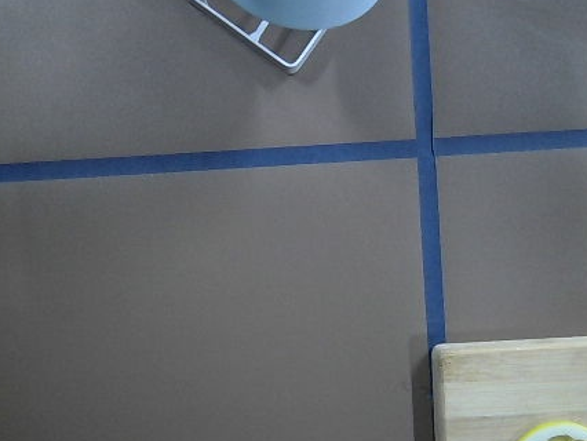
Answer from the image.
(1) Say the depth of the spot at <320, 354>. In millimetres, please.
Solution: 339 millimetres.
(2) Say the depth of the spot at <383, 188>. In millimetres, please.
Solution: 343 millimetres.
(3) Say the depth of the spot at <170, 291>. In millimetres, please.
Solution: 340 millimetres.
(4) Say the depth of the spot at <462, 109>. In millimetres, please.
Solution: 345 millimetres.
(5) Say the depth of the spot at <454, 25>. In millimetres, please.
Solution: 346 millimetres.
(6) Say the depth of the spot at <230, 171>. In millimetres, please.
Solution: 342 millimetres.
